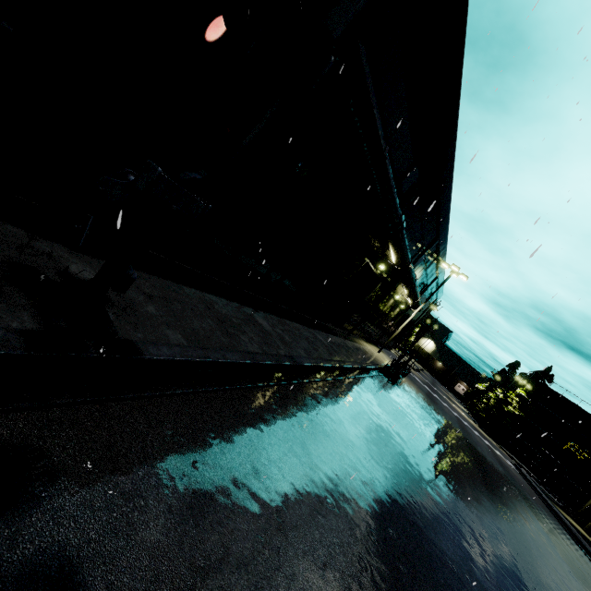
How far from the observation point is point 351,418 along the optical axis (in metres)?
8.15

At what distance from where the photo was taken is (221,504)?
3.10m

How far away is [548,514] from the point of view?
20641mm

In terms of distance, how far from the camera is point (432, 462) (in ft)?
34.2

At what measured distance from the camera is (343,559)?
146 inches

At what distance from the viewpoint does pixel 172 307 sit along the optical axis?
5.36m

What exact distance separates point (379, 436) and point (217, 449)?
634 centimetres

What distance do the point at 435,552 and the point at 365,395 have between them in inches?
239

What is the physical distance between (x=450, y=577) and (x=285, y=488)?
3742mm

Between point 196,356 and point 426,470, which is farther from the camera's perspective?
point 426,470

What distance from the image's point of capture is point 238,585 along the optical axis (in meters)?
2.57

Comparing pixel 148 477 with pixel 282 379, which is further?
pixel 282 379

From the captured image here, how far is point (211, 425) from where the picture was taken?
3.98 meters

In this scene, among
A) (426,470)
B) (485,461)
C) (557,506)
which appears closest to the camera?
(426,470)

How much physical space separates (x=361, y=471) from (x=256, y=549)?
11.9 feet

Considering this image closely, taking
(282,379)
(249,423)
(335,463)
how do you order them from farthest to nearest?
1. (282,379)
2. (335,463)
3. (249,423)

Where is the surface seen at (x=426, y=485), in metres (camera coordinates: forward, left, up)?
(8.02, -3.55, -5.15)

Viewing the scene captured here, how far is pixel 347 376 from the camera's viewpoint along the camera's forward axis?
1168cm

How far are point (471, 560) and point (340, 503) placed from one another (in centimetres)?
412

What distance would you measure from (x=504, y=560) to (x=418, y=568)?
16.9ft

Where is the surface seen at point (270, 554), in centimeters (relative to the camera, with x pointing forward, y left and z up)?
(303, 26, -266)

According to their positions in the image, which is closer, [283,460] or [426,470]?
[283,460]

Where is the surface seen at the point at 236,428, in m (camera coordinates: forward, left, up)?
(4.30, 0.85, -1.94)
